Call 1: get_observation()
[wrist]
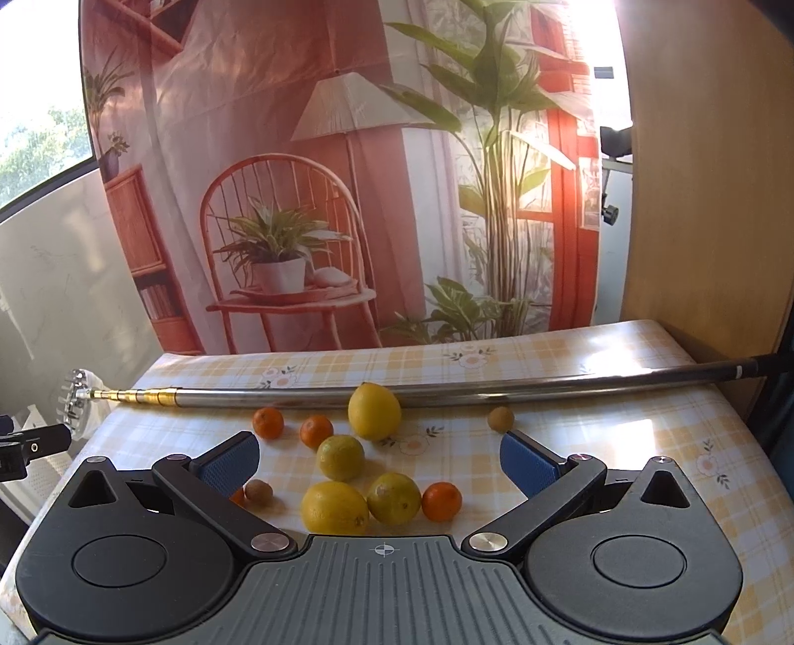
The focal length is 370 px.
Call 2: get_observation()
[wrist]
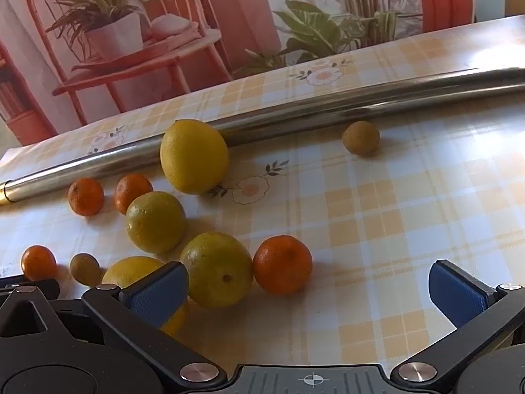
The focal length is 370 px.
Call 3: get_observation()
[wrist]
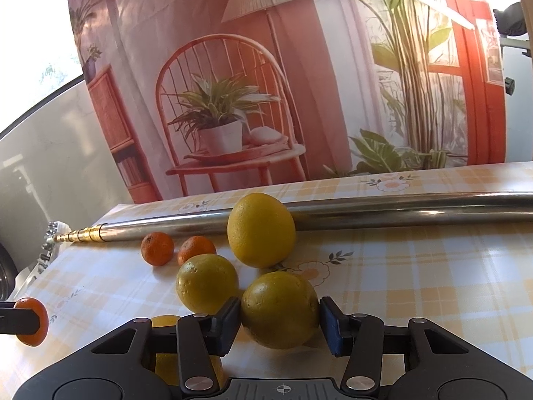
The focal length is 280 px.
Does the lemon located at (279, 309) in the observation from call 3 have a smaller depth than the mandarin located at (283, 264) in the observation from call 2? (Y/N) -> Y
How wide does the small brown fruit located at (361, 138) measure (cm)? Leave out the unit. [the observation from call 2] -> 2.9
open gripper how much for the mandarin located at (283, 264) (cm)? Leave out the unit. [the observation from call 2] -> 3.5
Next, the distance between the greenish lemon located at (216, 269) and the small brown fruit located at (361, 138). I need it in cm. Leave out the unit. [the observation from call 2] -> 14.4
